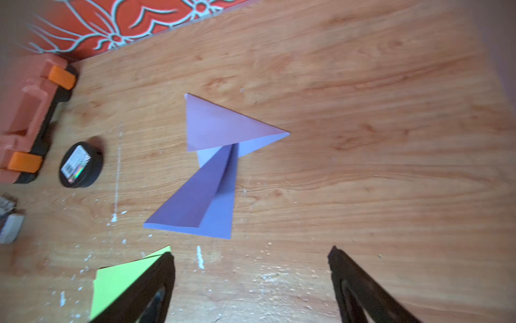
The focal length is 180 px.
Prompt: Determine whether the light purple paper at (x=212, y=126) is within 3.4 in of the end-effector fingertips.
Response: nope

